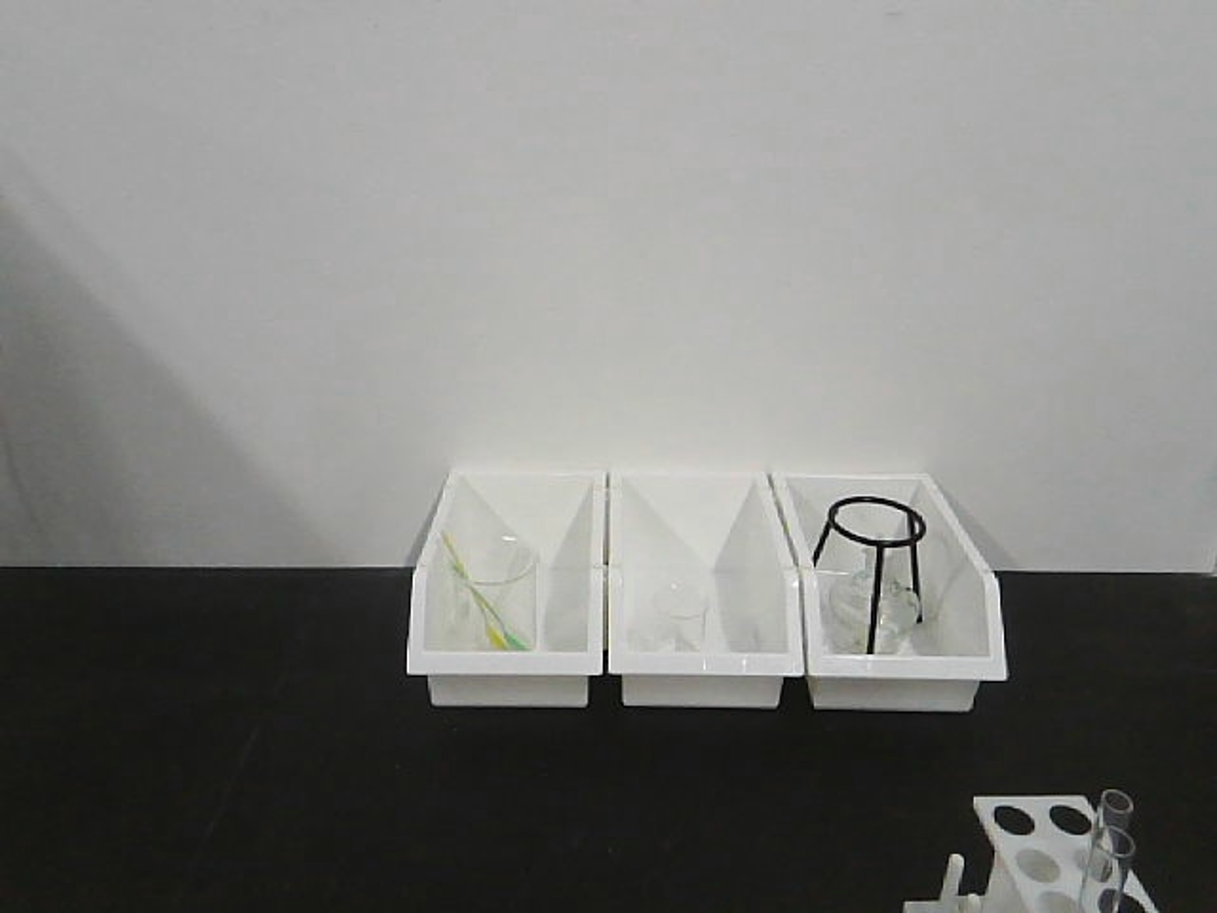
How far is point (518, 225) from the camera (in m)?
0.825
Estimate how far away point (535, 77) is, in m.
0.775
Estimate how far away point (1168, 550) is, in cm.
94.5
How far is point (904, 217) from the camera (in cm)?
82.6
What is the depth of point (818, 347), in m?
0.867
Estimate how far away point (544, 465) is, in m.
0.921
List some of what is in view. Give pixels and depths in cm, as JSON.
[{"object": "small clear glass beaker", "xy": [677, 619], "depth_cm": 86.6}]
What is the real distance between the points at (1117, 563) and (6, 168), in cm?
110.7
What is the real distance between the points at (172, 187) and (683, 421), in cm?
50.3
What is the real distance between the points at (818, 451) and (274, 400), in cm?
52.5
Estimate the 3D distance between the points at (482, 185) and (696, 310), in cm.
22.0
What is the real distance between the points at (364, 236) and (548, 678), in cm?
41.6
